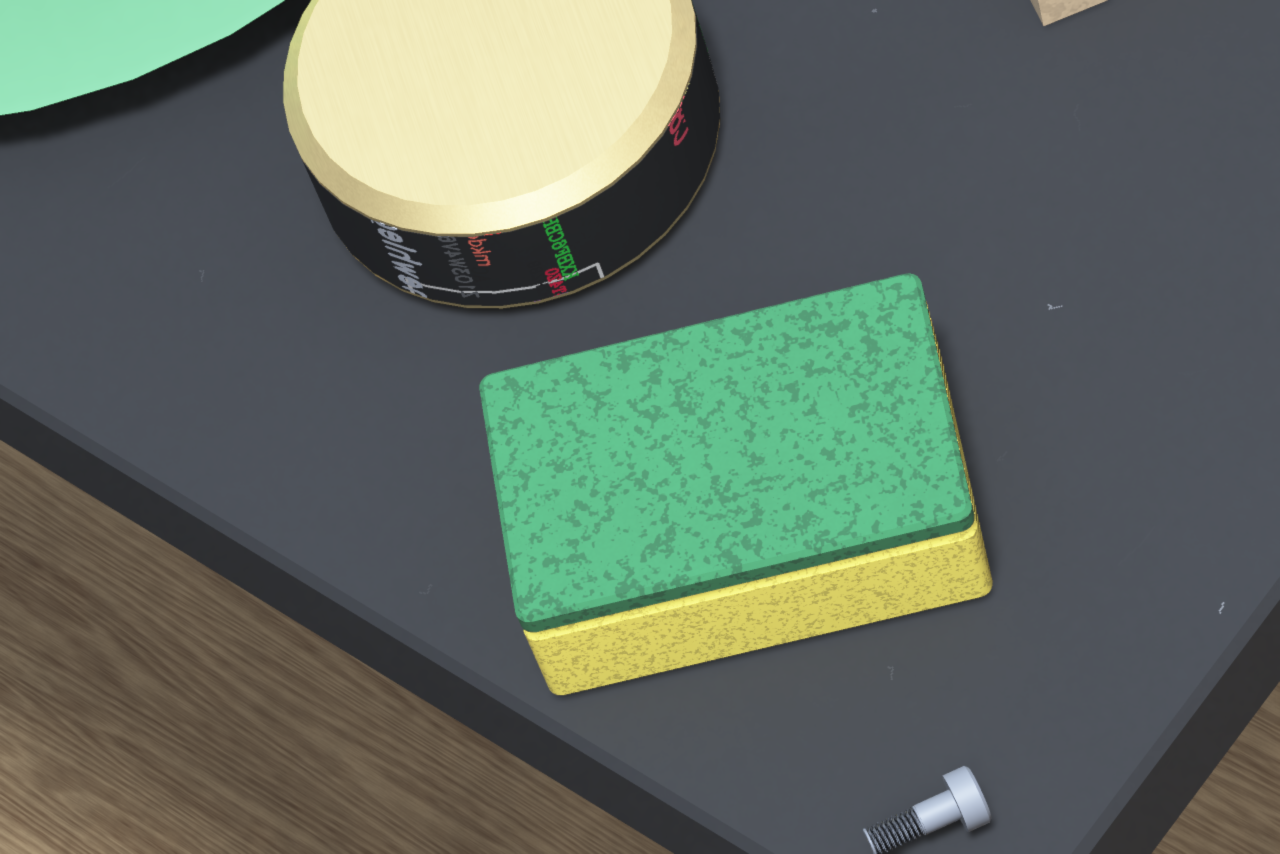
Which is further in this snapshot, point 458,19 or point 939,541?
point 458,19

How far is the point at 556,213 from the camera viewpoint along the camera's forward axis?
931mm

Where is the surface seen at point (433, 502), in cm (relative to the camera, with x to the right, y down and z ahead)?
(-4.1, 1.5, 93.9)

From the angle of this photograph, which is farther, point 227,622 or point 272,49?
point 227,622

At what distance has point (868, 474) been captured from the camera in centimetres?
88.5

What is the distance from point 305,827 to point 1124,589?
1.10m

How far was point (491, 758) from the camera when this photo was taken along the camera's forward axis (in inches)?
77.31

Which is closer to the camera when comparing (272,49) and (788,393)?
(788,393)

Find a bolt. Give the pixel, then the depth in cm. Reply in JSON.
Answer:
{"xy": [935, 813], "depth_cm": 87.1}

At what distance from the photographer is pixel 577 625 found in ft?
2.92

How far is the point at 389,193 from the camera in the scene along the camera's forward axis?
3.073ft

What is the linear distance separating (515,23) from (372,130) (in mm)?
36

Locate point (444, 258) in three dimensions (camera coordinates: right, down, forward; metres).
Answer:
(-0.039, -0.033, 0.942)

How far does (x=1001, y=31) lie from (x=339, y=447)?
160 millimetres

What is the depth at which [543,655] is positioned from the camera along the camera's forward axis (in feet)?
2.93

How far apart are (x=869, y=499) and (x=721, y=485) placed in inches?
1.12

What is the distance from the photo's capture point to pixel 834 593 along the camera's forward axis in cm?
89.1

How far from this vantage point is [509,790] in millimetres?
1954
